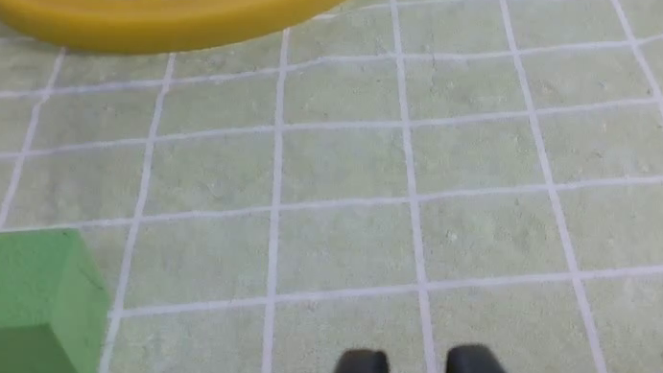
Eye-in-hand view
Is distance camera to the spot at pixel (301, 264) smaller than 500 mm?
yep
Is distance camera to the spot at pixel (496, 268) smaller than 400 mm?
yep
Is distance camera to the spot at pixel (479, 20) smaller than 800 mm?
yep
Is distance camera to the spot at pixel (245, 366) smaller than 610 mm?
yep
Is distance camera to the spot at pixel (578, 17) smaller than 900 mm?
yep
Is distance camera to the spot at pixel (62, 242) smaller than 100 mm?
nope
